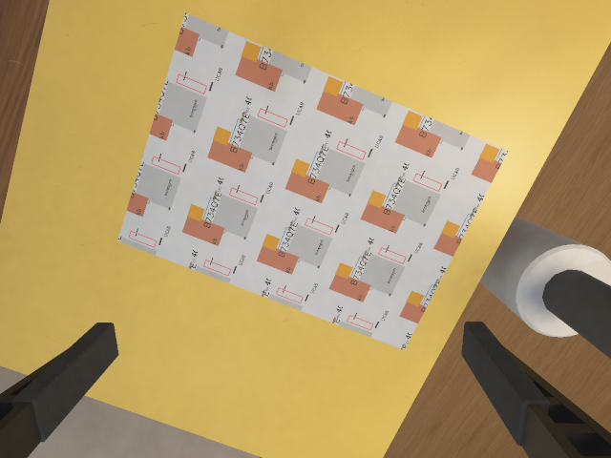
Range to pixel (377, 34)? 325 mm.
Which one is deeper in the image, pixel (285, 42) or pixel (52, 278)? Pixel (52, 278).
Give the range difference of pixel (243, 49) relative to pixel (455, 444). -812 mm.
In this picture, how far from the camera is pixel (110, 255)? 375 mm.
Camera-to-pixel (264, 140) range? 347 mm.
